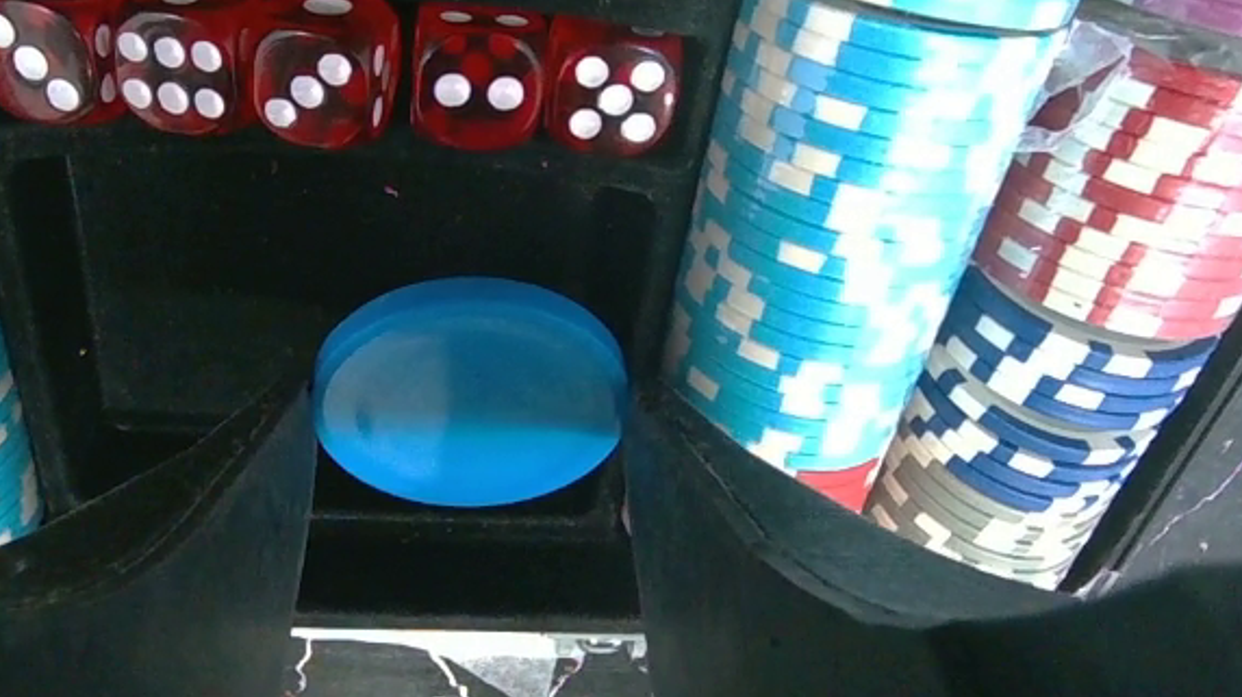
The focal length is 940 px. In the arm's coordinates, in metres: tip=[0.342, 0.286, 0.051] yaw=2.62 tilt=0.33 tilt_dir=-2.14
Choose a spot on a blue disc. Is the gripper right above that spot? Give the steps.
Blue disc: pixel (470, 370)
Where the gripper would land: (432, 388)
Error right in the image ~ 0.005 m
Error up in the image ~ 0.007 m
Image right, in the arm's axes = (cos(yaw), sin(yaw)) = (cos(2.62), sin(2.62)) = (-0.867, 0.498)
Image up, in the arm's axes = (-sin(yaw), cos(yaw)) = (-0.498, -0.867)
Move = error right * image right + error up * image up = 0.005 * (-0.867, 0.498) + 0.007 * (-0.498, -0.867) = (-0.008, -0.004) m
New position = tip + move = (0.342, 0.286) + (-0.008, -0.004) = (0.334, 0.282) m
Distance to move = sqrt((-0.008)**2 + (-0.004)**2) = 0.009 m
Lined up (within 0.02 m)? 0.009 < 0.02, so yes
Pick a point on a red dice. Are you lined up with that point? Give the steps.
Red dice: pixel (476, 109)
Where the gripper would land: (432, 388)
Error right in the image ~ 0.006 m
Error up in the image ~ 0.045 m
Image right, in the arm's axes = (cos(yaw), sin(yaw)) = (cos(2.62), sin(2.62)) = (-0.867, 0.498)
Image up, in the arm's axes = (-sin(yaw), cos(yaw)) = (-0.498, -0.867)
Move = error right * image right + error up * image up = 0.006 * (-0.867, 0.498) + 0.045 * (-0.498, -0.867) = (-0.028, -0.036) m
New position = tip + move = (0.342, 0.286) + (-0.028, -0.036) = (0.314, 0.250) m
Distance to move = sqrt((-0.028)**2 + (-0.036)**2) = 0.046 m
Lined up (within 0.02 m)? 0.046 >= 0.02, so no
